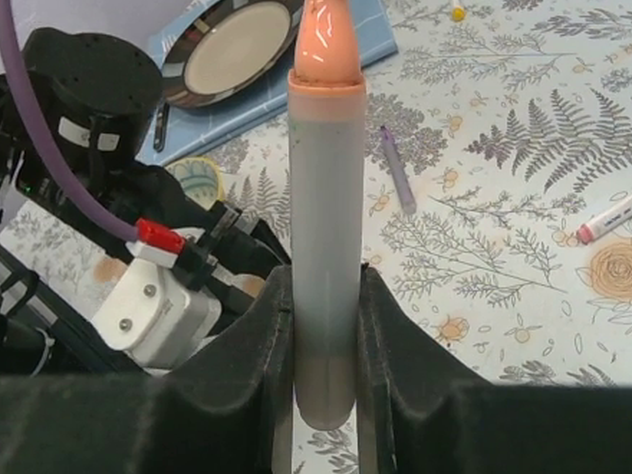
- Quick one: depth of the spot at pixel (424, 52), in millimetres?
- Close to 556 millimetres.
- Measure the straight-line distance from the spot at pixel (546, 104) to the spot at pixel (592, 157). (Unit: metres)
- Around 0.068 metres.
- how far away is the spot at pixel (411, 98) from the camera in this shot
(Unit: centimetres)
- Its depth is about 53.1 centimetres.
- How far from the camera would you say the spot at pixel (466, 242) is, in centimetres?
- Somewhere near 42.6 centimetres.
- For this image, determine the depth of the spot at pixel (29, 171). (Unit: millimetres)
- It's about 328 millimetres away.
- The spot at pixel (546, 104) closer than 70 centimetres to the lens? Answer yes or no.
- Yes
